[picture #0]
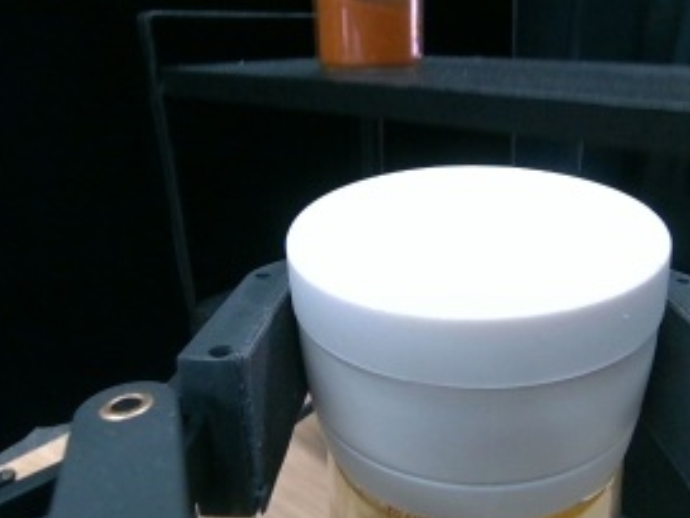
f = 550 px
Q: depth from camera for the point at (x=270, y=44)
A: Approx. 132.4 centimeters
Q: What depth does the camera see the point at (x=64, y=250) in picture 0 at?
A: Approx. 109.3 centimeters
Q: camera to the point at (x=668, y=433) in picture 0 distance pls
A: Approx. 7.4 centimeters
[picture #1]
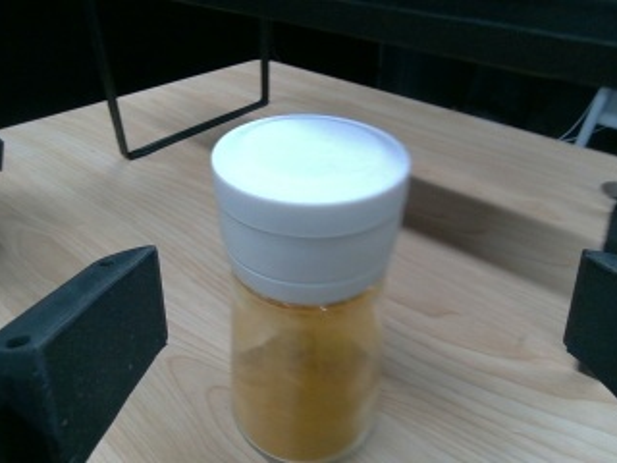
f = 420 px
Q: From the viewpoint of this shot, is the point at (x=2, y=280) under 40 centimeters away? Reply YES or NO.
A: YES
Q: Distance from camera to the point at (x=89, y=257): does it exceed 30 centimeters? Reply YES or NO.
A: NO
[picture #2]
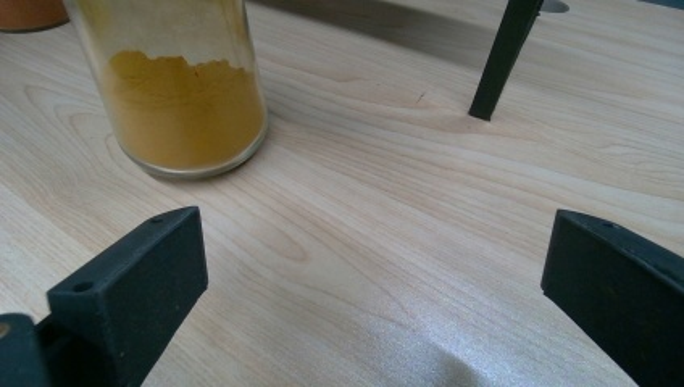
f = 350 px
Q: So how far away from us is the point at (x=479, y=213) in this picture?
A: Approx. 13.3 centimeters
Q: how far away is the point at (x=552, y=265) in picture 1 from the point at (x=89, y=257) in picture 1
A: Approx. 25.8 centimeters
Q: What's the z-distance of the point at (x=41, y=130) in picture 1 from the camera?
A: Approx. 35.1 centimeters
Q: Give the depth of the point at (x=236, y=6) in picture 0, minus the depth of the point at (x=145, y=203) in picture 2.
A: 107.8 centimeters
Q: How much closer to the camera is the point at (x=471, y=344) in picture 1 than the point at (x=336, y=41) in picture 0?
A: 9.2 centimeters
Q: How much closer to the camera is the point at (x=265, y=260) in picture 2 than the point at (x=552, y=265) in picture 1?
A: 11.6 centimeters
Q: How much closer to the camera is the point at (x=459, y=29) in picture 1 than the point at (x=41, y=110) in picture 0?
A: 86.9 centimeters
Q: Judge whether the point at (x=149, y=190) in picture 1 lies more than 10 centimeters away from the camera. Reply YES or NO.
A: YES
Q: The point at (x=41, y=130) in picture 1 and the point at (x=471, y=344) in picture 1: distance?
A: Approx. 36.1 centimeters
